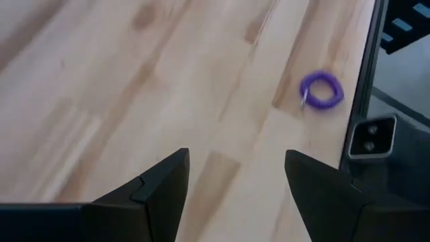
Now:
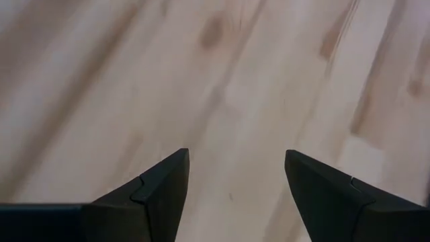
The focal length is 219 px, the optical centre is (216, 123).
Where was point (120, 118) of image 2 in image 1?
[47, 90]
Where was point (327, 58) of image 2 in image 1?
[251, 42]
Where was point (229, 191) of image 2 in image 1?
[156, 157]
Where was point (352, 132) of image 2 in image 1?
[274, 106]
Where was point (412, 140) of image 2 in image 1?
[326, 113]
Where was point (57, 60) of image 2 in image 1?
out of view
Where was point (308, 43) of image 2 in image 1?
[234, 30]
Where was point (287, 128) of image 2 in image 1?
[214, 101]
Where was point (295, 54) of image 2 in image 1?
[222, 39]
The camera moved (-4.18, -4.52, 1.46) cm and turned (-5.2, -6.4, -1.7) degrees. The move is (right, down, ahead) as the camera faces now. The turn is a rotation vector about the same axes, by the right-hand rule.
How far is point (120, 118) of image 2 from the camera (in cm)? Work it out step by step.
Match in image 1: (47, 90)
Lens distortion: small
Corrected for the turn = (47, 90) rotated by (5.2, 6.4, 1.7) degrees = (82, 68)
Parallax in y = 68 − 118 = -50 px
Pixels from centre = 68 − 123 = -55 px
Depth = (focal length × move down − pixels from centre × move ahead) ÷ parallax = (219 × (-4.52) − (-55) × 1.46) ÷ (-50) = (-989.88 − (-80.3)) ÷ (-50) = -909.58 ÷ (-50) = 18.2 cm
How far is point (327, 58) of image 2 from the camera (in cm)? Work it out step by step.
Match in image 1: (251, 42)
Lens distortion: small
Corrected for the turn = (251, 42) rotated by (5.2, 6.4, 1.7) degrees = (281, 18)
Parallax in x = 281 − 327 = -46 px
Pixels from centre = 281 − 216 = 65 px
Depth = (focal length × move right − pixels from centre × move ahead) ÷ parallax = (219 × (-4.18) − 65 × 1.46) ÷ (-46) = (-915.42 − 94.9) ÷ (-46) = -1010.32 ÷ (-46) = 22.0 cm
